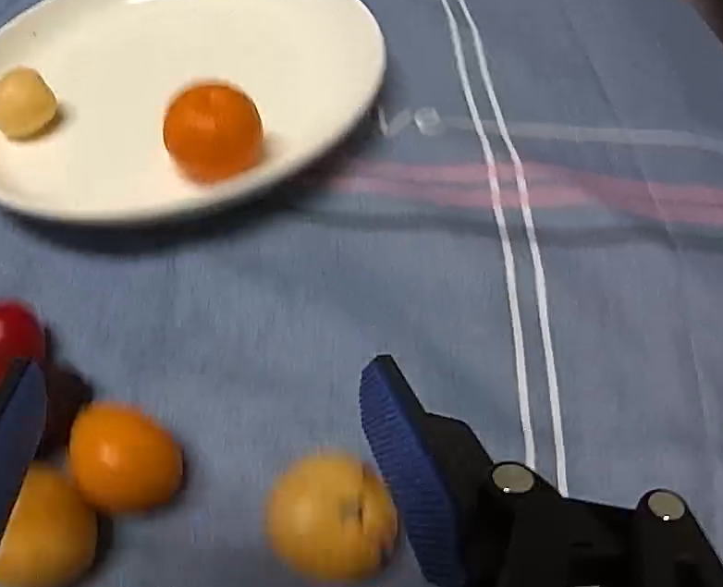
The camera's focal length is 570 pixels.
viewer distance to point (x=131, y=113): 0.286 meters
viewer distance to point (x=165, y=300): 0.223 meters
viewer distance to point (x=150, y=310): 0.221 meters
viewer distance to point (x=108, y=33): 0.329 meters
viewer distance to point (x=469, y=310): 0.227 meters
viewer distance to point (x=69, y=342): 0.210 meters
